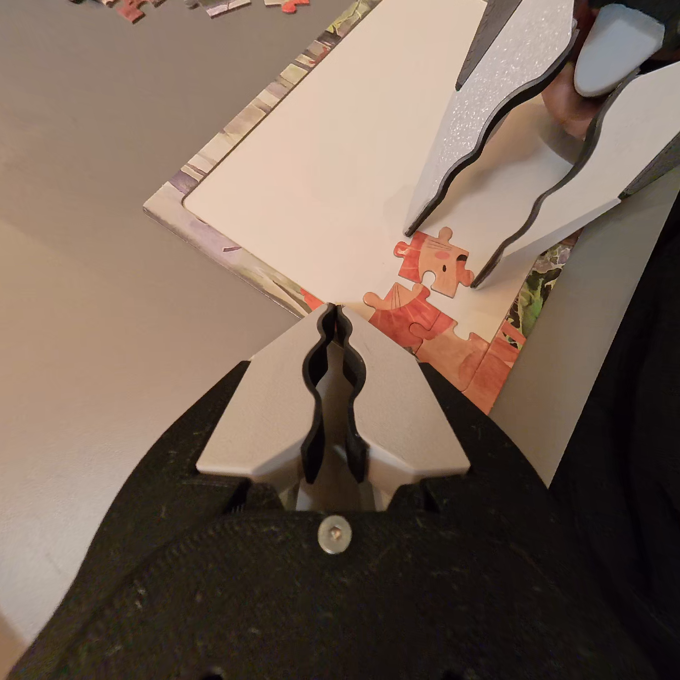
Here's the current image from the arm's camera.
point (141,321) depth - 14.6 centimetres
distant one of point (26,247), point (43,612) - Point (26,247)
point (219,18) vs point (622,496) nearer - Point (622,496)
